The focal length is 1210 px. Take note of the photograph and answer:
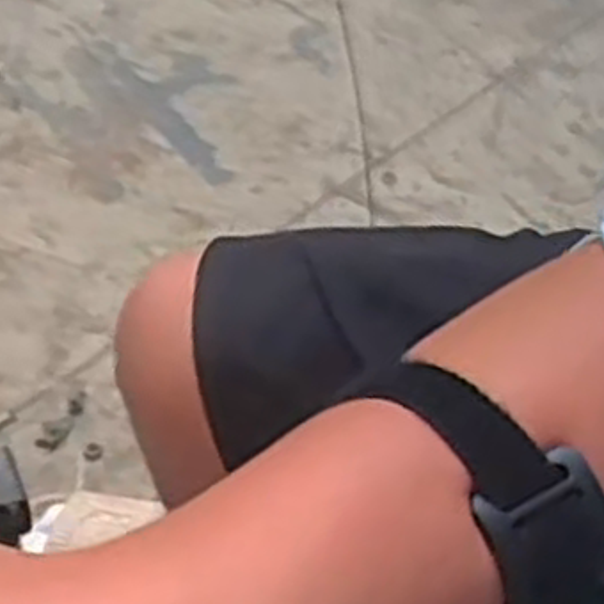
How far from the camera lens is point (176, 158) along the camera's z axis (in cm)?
136.8

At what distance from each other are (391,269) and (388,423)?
0.922 feet

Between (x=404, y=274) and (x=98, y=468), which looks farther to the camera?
(x=98, y=468)

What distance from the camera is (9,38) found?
58.31 inches

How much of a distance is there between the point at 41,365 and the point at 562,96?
68.5 cm

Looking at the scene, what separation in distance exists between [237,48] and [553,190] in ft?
1.424

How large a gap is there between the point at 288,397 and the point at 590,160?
2.902 ft

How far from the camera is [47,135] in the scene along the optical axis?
140.4cm

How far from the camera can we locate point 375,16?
149.7 cm

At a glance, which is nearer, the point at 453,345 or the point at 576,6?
the point at 453,345

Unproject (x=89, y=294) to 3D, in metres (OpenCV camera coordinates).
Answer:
(-0.220, -0.009, 1.277)

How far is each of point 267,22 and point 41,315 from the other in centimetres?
49.4

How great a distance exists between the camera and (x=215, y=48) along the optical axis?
4.832 feet

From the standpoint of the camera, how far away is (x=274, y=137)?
1403 mm

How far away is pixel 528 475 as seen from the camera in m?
0.309

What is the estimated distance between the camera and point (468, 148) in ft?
4.516

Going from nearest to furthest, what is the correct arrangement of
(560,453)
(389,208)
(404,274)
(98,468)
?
(560,453) → (404,274) → (98,468) → (389,208)

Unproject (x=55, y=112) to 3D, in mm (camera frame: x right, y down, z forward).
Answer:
(-287, -222, 1426)

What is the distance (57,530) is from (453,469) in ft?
2.691

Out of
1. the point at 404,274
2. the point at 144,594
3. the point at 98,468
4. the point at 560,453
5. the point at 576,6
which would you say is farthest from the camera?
the point at 576,6

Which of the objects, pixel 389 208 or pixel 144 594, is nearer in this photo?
pixel 144 594

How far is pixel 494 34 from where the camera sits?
150.7 centimetres

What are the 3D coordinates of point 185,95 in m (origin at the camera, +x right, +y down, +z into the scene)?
(-0.136, -0.242, 1.414)
